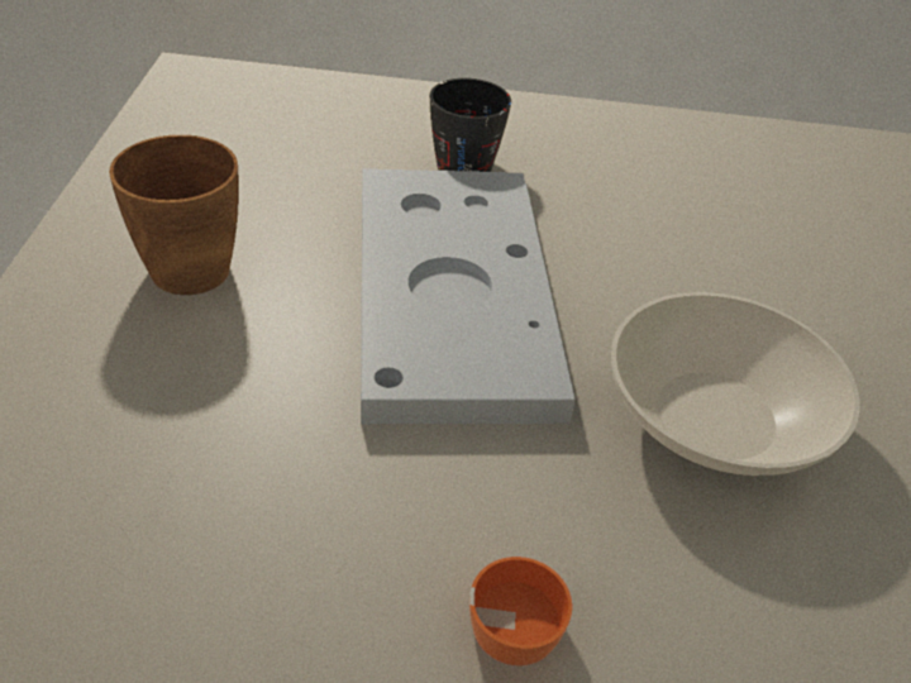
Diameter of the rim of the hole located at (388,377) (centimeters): 1.3 cm
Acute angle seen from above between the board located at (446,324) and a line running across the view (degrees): 86 degrees
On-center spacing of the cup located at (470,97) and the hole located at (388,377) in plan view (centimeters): 20.9 cm
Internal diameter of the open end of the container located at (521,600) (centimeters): 3.5 cm
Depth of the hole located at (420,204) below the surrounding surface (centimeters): 0.6 cm
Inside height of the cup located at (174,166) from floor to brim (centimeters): 5.9 cm
